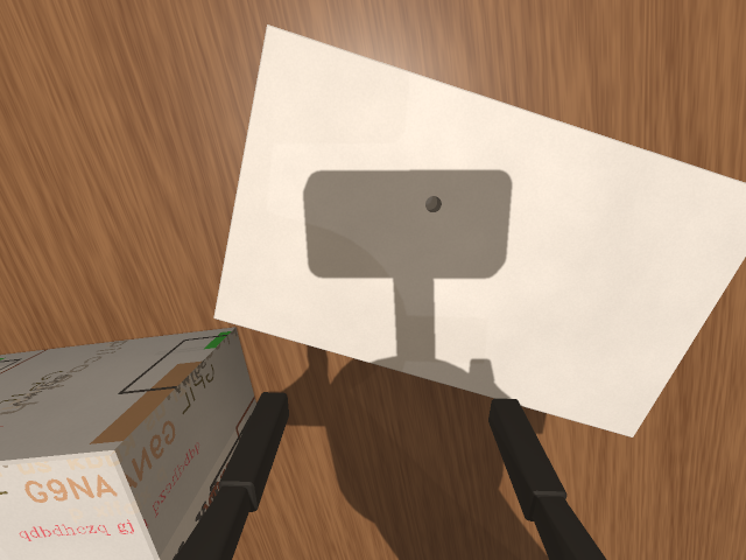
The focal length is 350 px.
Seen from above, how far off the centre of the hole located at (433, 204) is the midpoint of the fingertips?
6.0 centimetres

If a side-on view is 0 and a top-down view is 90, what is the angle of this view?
74°

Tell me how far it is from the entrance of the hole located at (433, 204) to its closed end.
1.1 centimetres

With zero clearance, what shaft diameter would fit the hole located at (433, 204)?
0.6 centimetres

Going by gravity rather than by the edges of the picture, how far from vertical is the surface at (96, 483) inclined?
90°

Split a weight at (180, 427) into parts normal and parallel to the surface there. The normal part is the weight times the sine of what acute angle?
0°

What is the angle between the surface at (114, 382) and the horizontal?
90°

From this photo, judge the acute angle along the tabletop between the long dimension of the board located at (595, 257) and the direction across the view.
17°

